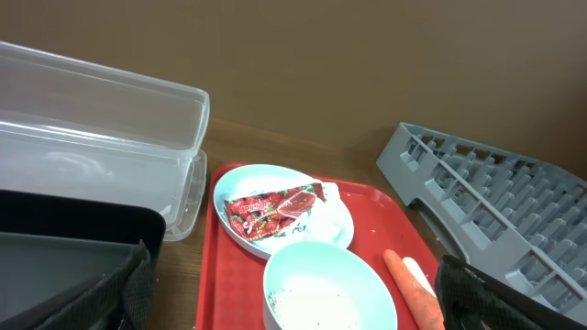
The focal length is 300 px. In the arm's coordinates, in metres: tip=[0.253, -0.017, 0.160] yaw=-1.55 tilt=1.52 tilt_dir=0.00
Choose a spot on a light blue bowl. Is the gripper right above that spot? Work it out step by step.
Light blue bowl: at (308, 259)
Going straight down, the gripper lands: below the image
Error right in the image ≈ 0.062 m
Error up in the image ≈ 0.151 m
Image right, in the arm's axes = (cos(yaw), sin(yaw)) = (cos(-1.55), sin(-1.55)) = (0.021, -1.000)
Image up, in the arm's axes = (-sin(yaw), cos(yaw)) = (1.000, 0.021)
Move = error right * image right + error up * image up = 0.062 * (0.021, -1.000) + 0.151 * (1.000, 0.021) = (0.152, -0.059) m
New position = tip + move = (0.253, -0.017) + (0.152, -0.059) = (0.405, -0.076) m
Distance to move = sqrt(0.152^2 + (-0.059)^2) = 0.163 m
Lined up (within 0.02 m)? 0.163 >= 0.02, so no
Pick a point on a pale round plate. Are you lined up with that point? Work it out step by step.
Pale round plate: at (253, 179)
Going straight down, the gripper lands: below the image
Error right in the image ≈ -0.009 m
Error up in the image ≈ 0.294 m
Image right, in the arm's axes = (cos(yaw), sin(yaw)) = (cos(-1.55), sin(-1.55)) = (0.021, -1.000)
Image up, in the arm's axes = (-sin(yaw), cos(yaw)) = (1.000, 0.021)
Move = error right * image right + error up * image up = -0.009 * (0.021, -1.000) + 0.294 * (1.000, 0.021) = (0.294, 0.015) m
New position = tip + move = (0.253, -0.017) + (0.294, 0.015) = (0.547, -0.002) m
Distance to move = sqrt(0.294^2 + 0.015^2) = 0.294 m
Lined up (within 0.02 m)? 0.294 >= 0.02, so no
